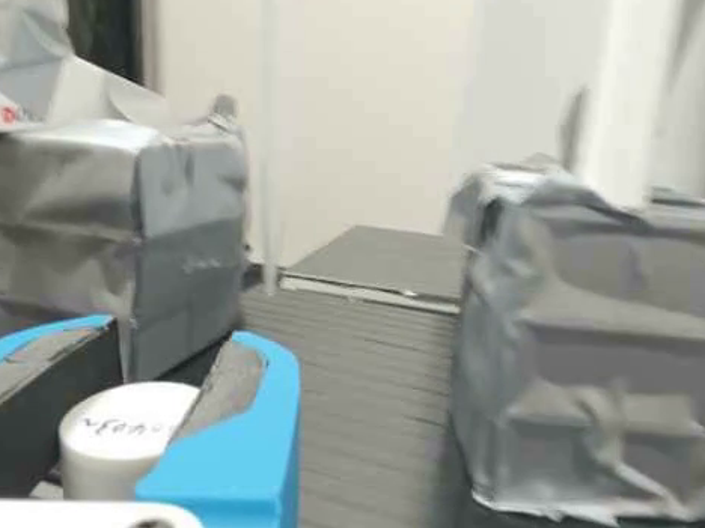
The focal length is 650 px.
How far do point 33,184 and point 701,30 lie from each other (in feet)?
0.965

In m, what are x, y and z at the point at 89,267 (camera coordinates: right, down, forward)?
(-0.117, 0.002, 0.294)

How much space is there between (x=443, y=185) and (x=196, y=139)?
0.768 meters

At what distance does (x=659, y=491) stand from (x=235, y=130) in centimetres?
29.1

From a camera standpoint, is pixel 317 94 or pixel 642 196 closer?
pixel 642 196

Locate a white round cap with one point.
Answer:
[119,441]

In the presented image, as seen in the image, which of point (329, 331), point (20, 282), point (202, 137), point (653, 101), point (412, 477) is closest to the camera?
point (653, 101)

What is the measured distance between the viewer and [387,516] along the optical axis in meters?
0.229

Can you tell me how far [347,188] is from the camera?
112.1cm

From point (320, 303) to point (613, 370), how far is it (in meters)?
0.248

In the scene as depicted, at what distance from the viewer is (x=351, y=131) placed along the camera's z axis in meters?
1.096

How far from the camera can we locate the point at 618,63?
21.1cm

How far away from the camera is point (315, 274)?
0.520 m

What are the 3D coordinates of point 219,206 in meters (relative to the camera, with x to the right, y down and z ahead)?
(-0.070, -0.030, 0.348)

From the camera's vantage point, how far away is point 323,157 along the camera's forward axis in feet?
3.691

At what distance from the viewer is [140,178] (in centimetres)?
28.3

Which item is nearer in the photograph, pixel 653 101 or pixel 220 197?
pixel 653 101

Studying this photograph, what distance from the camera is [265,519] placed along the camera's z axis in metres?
0.074
